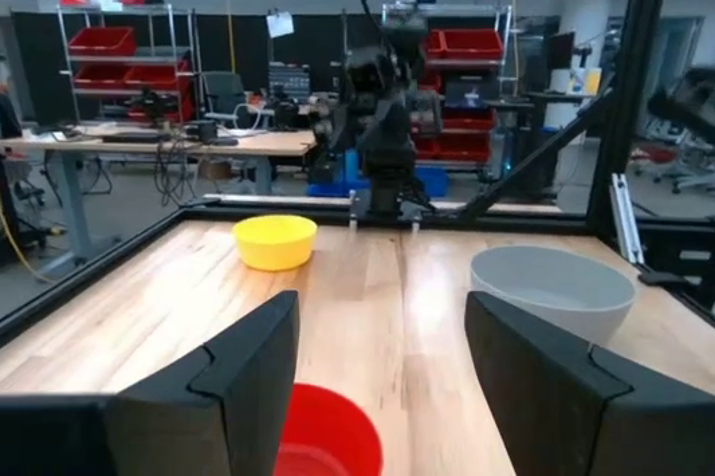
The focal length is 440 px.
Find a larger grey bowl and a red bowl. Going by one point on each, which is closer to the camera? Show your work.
Larger grey bowl: pixel (558, 283), depth ≈ 51.8 cm
Red bowl: pixel (332, 441), depth ≈ 30.4 cm
Compare the depths: 30.4 < 51.8
Answer: red bowl
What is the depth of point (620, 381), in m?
0.062
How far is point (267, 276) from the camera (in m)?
0.590
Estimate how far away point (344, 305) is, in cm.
52.1
